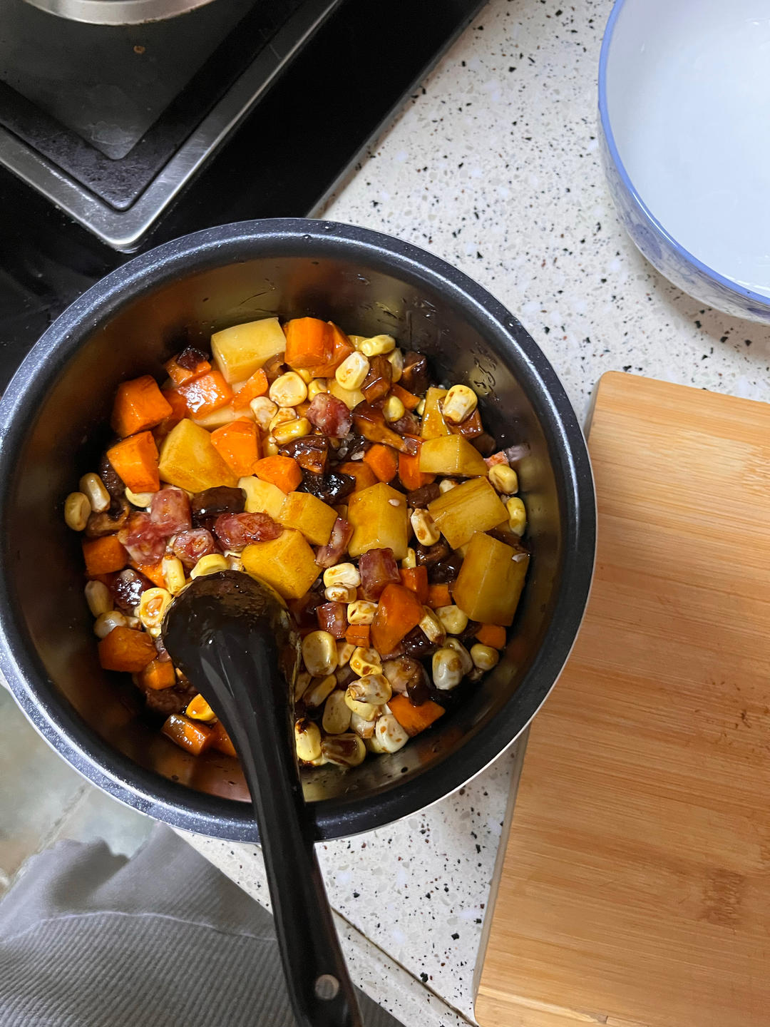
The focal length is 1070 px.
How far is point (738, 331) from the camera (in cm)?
42.5
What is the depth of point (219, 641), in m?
0.305
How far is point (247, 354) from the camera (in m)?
0.377
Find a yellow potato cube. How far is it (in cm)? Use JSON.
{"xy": [490, 580], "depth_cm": 35.3}
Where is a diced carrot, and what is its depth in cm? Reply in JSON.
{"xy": [394, 617], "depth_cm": 35.8}
